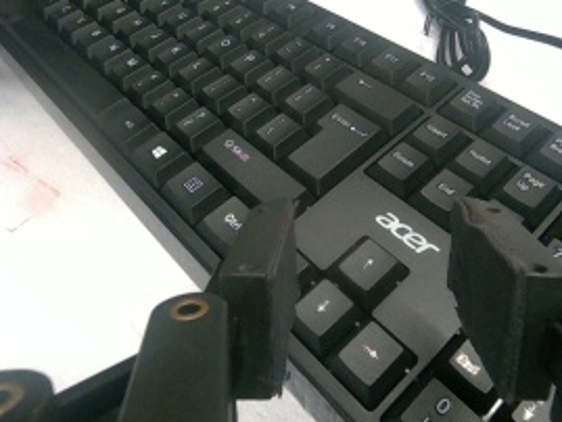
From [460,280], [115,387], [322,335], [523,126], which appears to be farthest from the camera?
[523,126]

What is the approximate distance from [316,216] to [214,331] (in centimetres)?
9.1

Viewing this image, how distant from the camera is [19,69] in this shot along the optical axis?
24.9cm

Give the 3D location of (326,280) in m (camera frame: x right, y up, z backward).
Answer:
(0.014, -0.021, -0.135)

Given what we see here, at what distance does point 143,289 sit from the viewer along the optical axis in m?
0.167

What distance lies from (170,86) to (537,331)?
177mm

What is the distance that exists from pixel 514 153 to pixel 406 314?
0.073 metres

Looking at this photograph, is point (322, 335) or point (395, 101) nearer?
point (322, 335)

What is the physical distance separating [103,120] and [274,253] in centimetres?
14.7

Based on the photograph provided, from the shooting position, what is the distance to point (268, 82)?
192mm

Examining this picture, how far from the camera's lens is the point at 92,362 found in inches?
6.05

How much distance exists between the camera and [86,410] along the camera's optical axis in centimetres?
6.4

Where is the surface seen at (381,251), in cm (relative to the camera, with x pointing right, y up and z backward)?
(3.1, -1.3, -13.7)

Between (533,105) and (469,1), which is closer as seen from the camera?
(533,105)

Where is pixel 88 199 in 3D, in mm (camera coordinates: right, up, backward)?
(-79, 5, -198)

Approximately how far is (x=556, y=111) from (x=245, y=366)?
0.183 m

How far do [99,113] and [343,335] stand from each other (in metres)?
0.142

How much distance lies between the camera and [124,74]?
21.4 centimetres

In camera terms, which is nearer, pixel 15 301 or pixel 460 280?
pixel 460 280

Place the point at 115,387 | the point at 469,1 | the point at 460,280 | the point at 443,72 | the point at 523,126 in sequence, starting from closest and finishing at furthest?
1. the point at 115,387
2. the point at 460,280
3. the point at 523,126
4. the point at 443,72
5. the point at 469,1

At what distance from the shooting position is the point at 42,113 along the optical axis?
23.9 cm

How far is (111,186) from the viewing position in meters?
0.200

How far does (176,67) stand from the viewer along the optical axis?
21.2 centimetres
